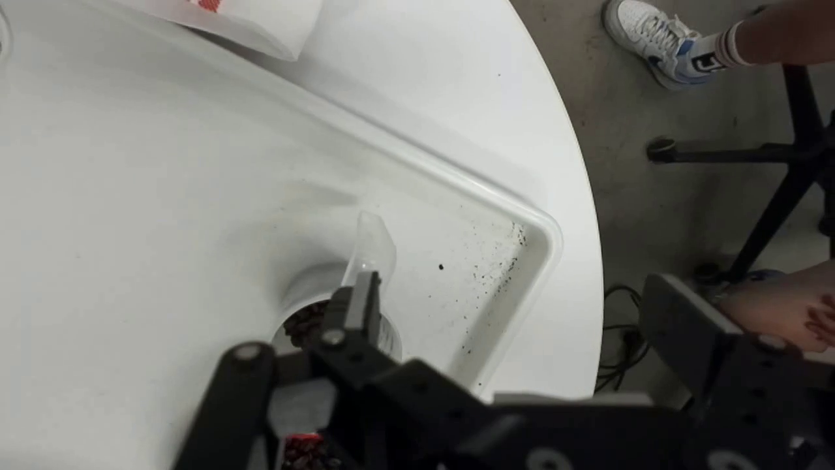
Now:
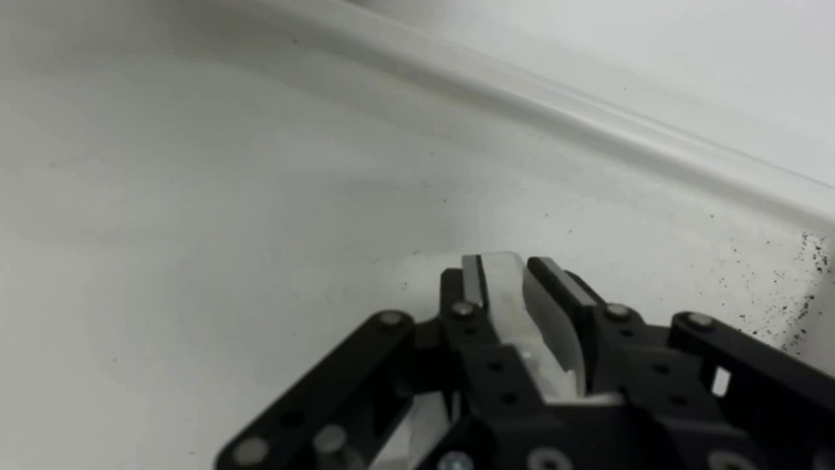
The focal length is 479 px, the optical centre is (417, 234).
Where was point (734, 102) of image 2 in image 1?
[480, 141]
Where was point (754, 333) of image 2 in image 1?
[482, 277]
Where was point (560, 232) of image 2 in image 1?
[370, 206]
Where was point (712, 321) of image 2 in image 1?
on the gripper
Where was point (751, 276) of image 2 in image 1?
[482, 243]
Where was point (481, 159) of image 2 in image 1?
[324, 157]
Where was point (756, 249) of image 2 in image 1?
[486, 228]
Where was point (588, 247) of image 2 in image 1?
[387, 217]
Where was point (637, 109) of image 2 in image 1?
[422, 138]
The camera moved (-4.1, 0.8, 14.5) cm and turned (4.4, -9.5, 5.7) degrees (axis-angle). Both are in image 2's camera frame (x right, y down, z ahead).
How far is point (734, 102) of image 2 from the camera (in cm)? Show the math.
Same point in image 1: (480, 141)
Lens distortion: small
With the camera's turn undone = (480, 141) rotated by (-4.4, 9.5, -5.7) degrees = (554, 166)
Parallax in x = 554 - 734 = -180 px
Pixels from centre = 554 - 417 = 137 px
Depth = (focal length × move right - pixels from centre × move ahead) / parallax = (479 × (-4.1) - 137 × 14.5) / (-180) = (-1963.9 - 1986.5) / (-180) = -3950.4 / (-180) = 21.9 cm
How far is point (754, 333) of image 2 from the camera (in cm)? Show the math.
Same point in image 1: (482, 277)
Lens distortion: small
With the camera's turn undone = (482, 277) rotated by (-4.4, 9.5, -5.7) degrees = (573, 306)
Parallax in x = 573 - 754 = -181 px
Pixels from centre = 573 - 417 = 156 px
Depth = (focal length × move right - pixels from centre × move ahead) / parallax = (479 × (-4.1) - 156 × 14.5) / (-181) = (-1963.9 - 2262) / (-181) = -4225.9 / (-181) = 23.3 cm
